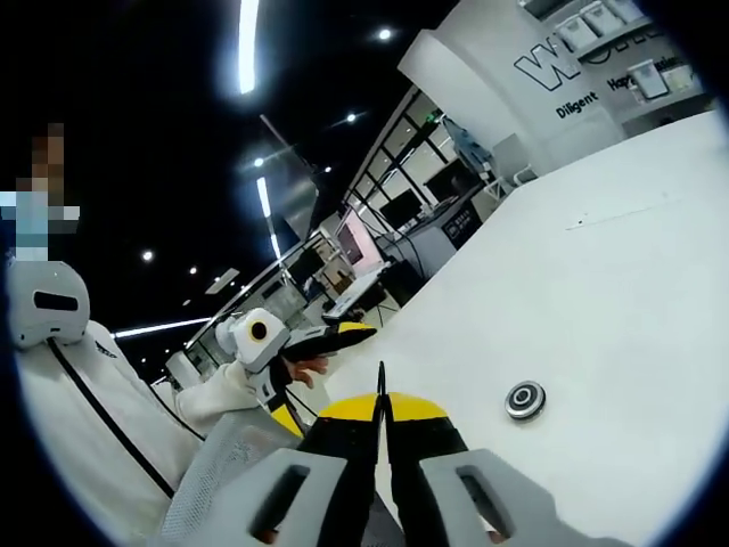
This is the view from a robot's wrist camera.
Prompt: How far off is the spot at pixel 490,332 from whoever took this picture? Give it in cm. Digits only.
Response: 34.2

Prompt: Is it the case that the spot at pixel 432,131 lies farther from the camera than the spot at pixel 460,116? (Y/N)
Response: Y

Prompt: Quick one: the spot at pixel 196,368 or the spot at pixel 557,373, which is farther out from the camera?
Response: spot at pixel 196,368

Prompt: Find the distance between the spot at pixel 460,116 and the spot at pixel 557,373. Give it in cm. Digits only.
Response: 270.3

